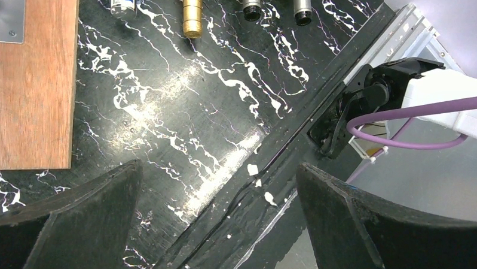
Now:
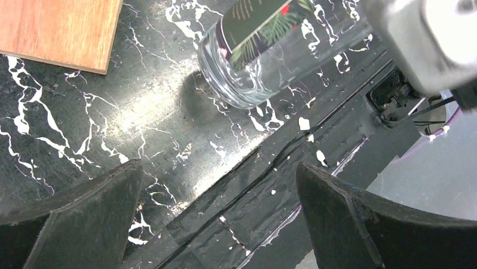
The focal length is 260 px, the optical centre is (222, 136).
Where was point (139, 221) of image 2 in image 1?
out of view
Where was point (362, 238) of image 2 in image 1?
on the gripper
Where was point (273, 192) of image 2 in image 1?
[229, 236]
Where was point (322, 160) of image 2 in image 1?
[271, 200]
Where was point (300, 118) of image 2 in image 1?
[249, 165]
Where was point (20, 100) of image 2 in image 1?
[3, 204]
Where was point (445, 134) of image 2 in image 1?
[386, 153]
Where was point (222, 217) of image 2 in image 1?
[186, 266]
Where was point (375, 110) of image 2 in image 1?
[316, 145]
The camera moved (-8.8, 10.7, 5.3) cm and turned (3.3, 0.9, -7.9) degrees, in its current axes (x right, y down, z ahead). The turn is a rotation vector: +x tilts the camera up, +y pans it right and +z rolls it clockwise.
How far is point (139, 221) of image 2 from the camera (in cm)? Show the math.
Match in image 1: out of view, so can't triangulate
Depth by eye ≈ 29.5 cm
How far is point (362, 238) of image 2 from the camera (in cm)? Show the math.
Match in image 1: it moves with the camera, so can't triangulate
Depth by eye ≈ 8.1 cm
